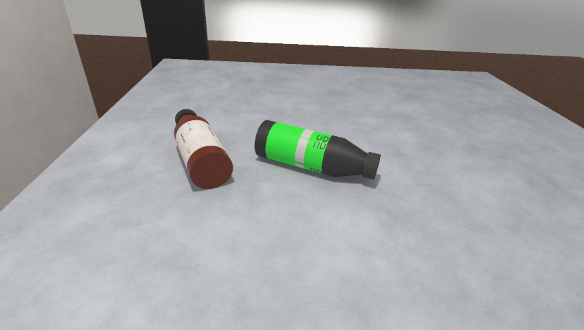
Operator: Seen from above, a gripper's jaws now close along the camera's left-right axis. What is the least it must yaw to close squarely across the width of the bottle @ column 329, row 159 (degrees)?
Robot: 69
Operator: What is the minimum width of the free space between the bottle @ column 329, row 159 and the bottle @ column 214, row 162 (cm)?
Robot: 3.7
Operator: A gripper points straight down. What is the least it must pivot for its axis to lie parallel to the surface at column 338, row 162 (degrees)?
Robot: 16
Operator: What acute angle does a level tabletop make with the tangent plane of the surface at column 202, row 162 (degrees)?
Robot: 90
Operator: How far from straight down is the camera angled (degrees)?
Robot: 57
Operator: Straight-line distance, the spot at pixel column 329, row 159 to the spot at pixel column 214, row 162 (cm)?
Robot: 12.5
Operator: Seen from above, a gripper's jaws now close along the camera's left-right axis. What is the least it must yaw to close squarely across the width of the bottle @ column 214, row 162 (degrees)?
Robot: 28
